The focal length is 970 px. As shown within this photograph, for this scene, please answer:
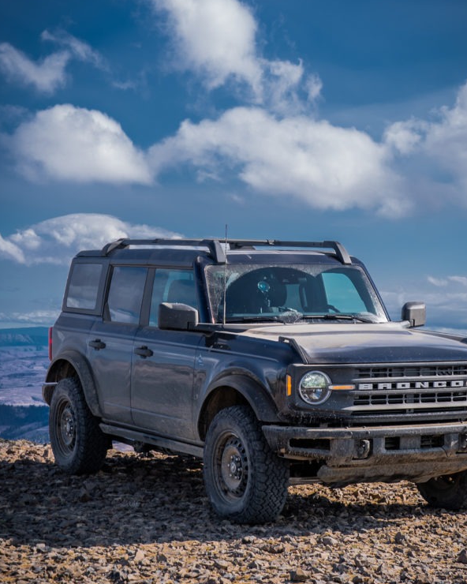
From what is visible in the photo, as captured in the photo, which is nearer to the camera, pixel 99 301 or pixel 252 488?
pixel 252 488

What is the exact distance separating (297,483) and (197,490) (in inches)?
83.3

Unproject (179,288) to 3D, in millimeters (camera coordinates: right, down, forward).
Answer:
(-542, -34, 9815)

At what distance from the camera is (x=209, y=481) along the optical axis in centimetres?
877

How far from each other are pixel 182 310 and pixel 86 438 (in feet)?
9.48

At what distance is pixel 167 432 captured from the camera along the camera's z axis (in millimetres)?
9679

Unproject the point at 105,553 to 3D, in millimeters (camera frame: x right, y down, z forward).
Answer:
(-1012, 2065, 7678)

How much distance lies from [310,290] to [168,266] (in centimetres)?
148

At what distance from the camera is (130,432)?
33.7ft

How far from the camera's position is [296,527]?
842 centimetres

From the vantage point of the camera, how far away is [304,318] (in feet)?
31.2

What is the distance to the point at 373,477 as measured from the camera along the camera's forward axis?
27.6 feet

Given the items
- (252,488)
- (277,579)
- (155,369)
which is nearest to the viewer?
(277,579)

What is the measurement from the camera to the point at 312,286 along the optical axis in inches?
391

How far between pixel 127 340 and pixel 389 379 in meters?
3.25

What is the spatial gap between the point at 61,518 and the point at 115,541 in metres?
1.22

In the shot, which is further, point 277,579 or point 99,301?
point 99,301

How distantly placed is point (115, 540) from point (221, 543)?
957mm

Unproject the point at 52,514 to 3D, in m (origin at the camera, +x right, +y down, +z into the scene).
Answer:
(-1.74, 2.13, 9.35)

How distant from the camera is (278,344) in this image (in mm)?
8257

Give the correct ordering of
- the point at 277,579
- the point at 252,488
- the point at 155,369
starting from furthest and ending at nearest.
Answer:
the point at 155,369 → the point at 252,488 → the point at 277,579

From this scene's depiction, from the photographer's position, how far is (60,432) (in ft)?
38.5
